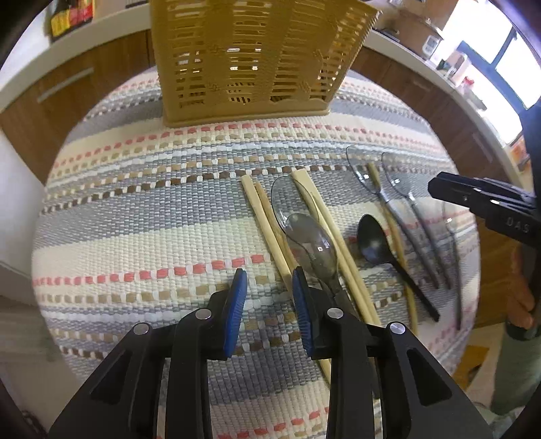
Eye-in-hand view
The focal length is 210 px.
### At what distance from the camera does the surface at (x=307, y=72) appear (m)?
approx. 0.153 meters

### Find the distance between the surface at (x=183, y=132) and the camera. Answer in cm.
approx. 16.9 centimeters

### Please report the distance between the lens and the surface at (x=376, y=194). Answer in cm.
approx. 18.4 centimeters

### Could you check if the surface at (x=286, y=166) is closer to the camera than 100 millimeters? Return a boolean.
false

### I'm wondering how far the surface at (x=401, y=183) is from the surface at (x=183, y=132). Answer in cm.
approx. 23.5 centimeters

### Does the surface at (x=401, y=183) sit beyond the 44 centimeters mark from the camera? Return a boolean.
false

